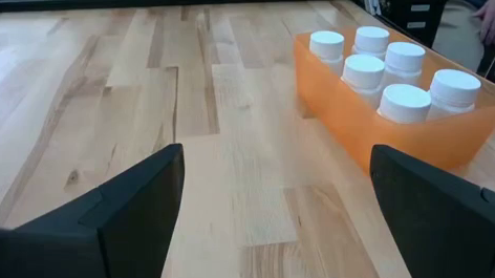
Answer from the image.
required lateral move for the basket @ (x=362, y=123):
Right.
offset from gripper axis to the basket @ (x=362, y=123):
8.5 cm to the right, 6.0 cm down.
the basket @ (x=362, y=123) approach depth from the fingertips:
16.5 cm.
